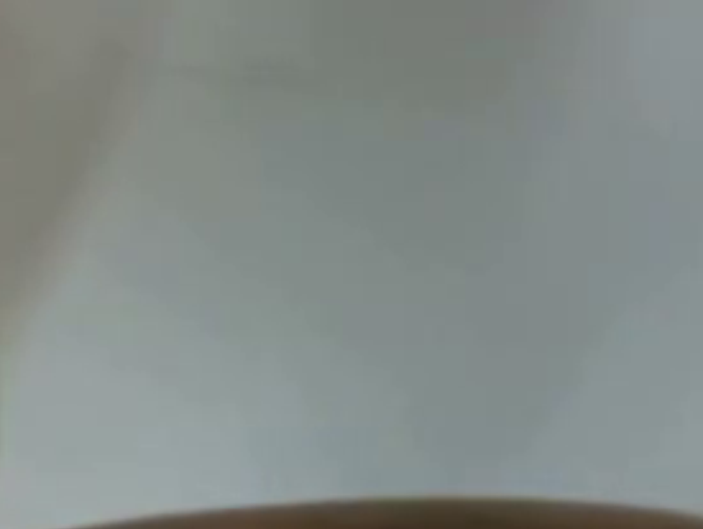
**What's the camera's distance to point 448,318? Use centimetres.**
Roughly 34.9 cm from the viewpoint.

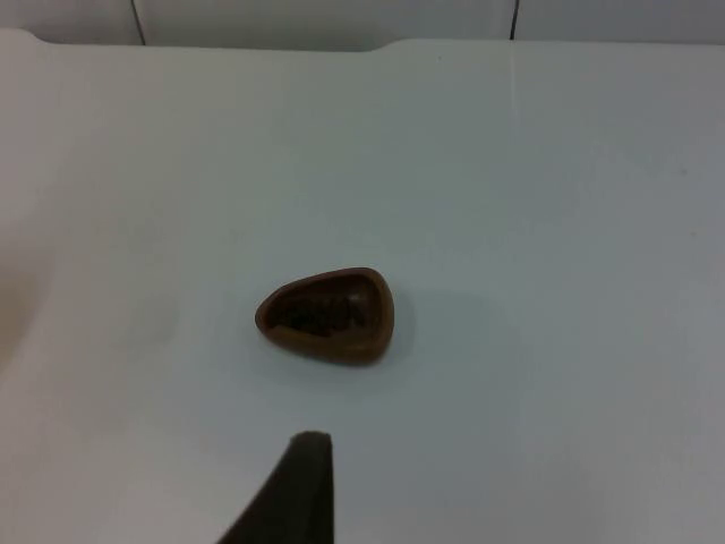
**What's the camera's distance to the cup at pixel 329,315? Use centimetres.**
Roughly 49.0 cm from the viewpoint.

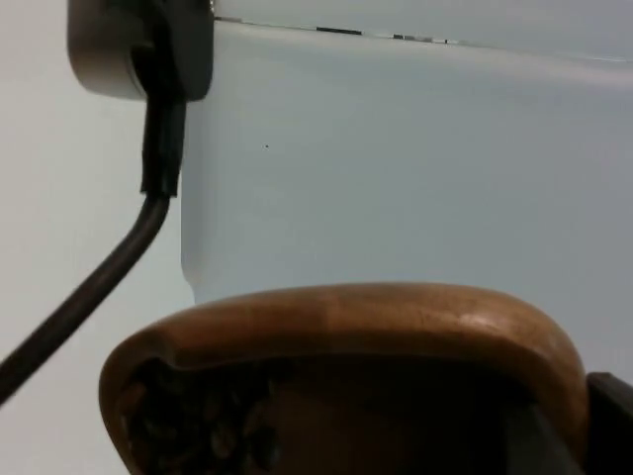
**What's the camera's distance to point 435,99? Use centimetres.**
Roughly 50.5 cm from the viewpoint.

